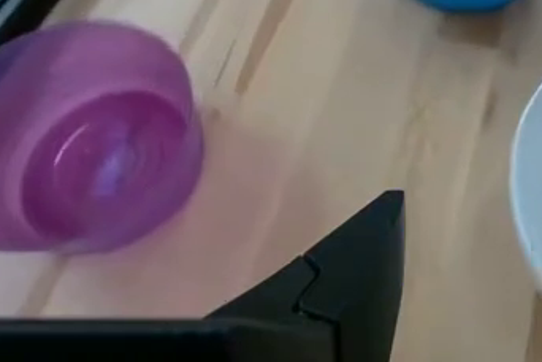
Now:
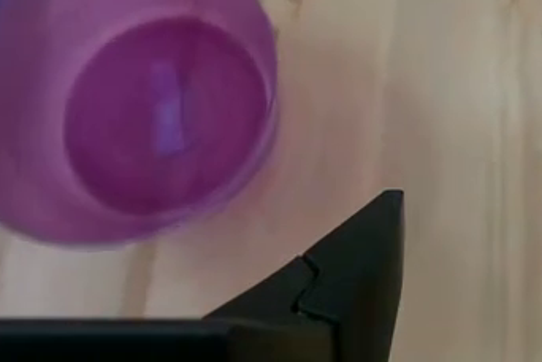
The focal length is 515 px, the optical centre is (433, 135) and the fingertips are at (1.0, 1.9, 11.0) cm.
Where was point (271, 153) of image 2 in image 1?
[184, 207]
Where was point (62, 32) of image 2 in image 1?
[55, 87]
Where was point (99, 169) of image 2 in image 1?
[41, 198]
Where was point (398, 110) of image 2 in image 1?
[299, 189]
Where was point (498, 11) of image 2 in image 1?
[403, 123]
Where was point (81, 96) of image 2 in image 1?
[51, 137]
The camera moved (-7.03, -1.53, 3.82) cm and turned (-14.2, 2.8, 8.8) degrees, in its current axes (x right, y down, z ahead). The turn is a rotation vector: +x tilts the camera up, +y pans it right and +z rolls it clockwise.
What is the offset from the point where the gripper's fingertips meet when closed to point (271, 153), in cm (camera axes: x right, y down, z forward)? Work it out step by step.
In image 1: (184, 207)
Lens distortion: small
With the camera's turn undone = (184, 207) rotated by (14.2, -2.8, -8.8) degrees = (160, 119)
Parallax in x = 160 - 271 = -111 px
Pixels from centre = 160 - 433 = -273 px
Depth = (focal length * move right - pixels from centre * move ahead) / parallax = (515 * (-7.03) - (-273) * 3.82) / (-111) = (-3620.45 - (-1042.86)) / (-111) = -2577.59 / (-111) = 23.2 cm
Right of the camera = (x - centre x) * depth / focal length = (271 - 433) * 23.2 / 515 = -7.3 cm
Down from the camera = (y - centre y) * depth / focal length = (153 - 135) * 23.2 / 515 = 0.8 cm
From the fingertips = (right, down, depth) - fingertips = (-7.3, 0.8, 23.2) - (1.0, 1.9, 11.0) = (-8.3, -1.1, 12.2) cm
Between the fingers? no
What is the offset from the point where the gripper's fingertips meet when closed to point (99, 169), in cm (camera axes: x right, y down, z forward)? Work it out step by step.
In image 1: (41, 198)
Lens distortion: small
With the camera's turn undone = (41, 198) rotated by (14.2, -2.8, -8.8) degrees = (11, 133)
Parallax in x = 11 - 99 = -88 px
Pixels from centre = 11 - 433 = -422 px
Depth = (focal length * move right - pixels from centre * move ahead) / parallax = (515 * (-7.03) - (-422) * 3.82) / (-88) = (-3620.45 - (-1612.04)) / (-88) = -2008.41 / (-88) = 22.8 cm
Right of the camera ≈ -15.0 cm
Down from the camera ≈ 1.5 cm
From the fingertips = (right, down, depth) - fingertips = (-15.0, 1.5, 22.8) - (1.0, 1.9, 11.0) = (-16.0, -0.4, 11.8) cm
Between the fingers? no
